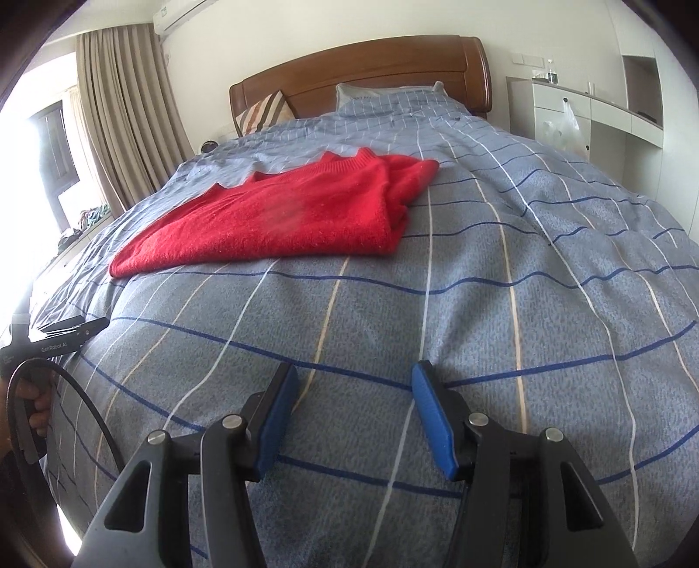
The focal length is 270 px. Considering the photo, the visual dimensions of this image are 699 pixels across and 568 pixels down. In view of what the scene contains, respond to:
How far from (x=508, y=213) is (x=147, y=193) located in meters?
2.429

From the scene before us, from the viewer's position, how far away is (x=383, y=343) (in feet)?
0.345

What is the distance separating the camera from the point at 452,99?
1.060 m

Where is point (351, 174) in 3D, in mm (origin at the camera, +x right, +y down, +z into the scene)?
(-2, -136, 266)

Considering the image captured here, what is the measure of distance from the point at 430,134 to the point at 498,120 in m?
1.476

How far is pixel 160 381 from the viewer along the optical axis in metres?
0.106

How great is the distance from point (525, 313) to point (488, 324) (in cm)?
2.0

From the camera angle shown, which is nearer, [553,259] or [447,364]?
[447,364]

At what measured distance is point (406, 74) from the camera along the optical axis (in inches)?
46.30

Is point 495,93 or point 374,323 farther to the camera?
point 495,93

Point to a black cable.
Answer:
(78, 387)

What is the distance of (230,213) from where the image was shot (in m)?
0.230

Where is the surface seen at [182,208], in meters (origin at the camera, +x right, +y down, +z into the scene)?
(-0.266, -0.144, 0.342)

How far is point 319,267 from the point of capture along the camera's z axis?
154mm

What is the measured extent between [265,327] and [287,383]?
0.042 meters

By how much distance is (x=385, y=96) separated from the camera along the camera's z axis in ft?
3.736

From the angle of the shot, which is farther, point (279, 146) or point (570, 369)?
point (279, 146)

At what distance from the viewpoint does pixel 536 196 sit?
0.597 ft
